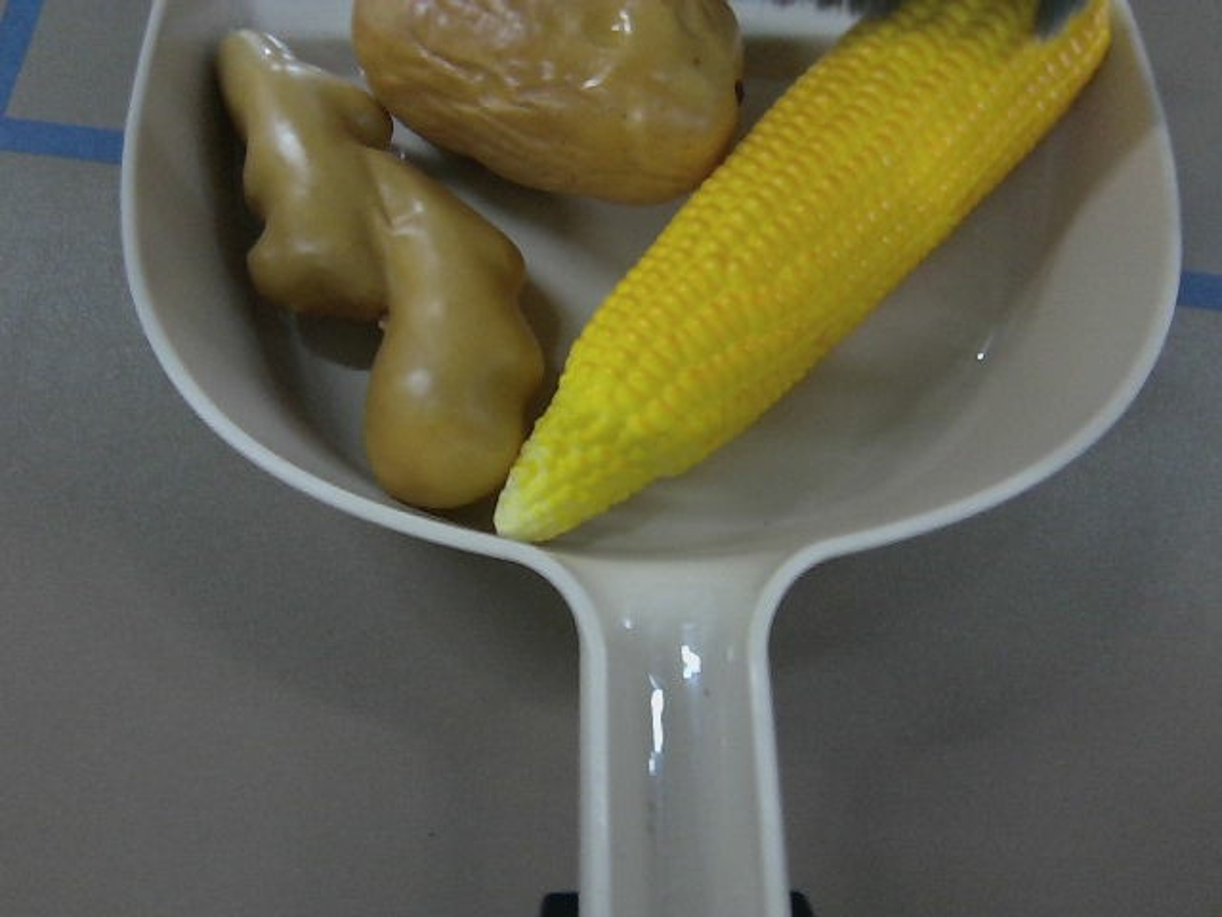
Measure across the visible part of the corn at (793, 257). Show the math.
Actual size ≈ 4.5 cm
Endpoints: (712, 176), (858, 322)
Apparent size = √((858 − 712)² + (322 − 176)²) = 206 px
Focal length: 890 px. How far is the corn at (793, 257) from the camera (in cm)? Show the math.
Distance from the camera = focal length × actual size ÷ apparent size = 890 × 4.5 ÷ 206 = 19.4 cm
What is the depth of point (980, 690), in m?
0.204
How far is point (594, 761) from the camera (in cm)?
14.3
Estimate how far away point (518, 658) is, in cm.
20.4
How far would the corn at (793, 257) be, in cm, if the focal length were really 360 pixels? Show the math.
Distance from the camera = focal length × actual size ÷ apparent size = 360 × 4.5 ÷ 206 = 7.9 cm
